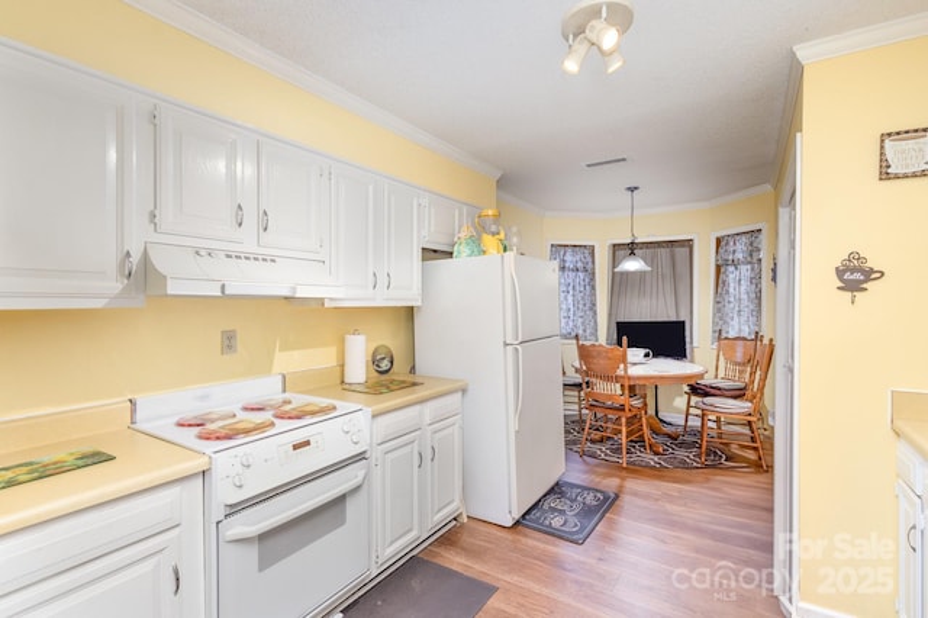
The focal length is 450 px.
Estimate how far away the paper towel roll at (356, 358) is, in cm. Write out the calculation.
Opposite edges: (355, 331), (355, 384)
True size ~ 31.9 cm
Apparent size = 384 - 331 = 53 px
Distance = focal length * true size / apparent size = 450 * 31.9 / 53 = 270.8 cm
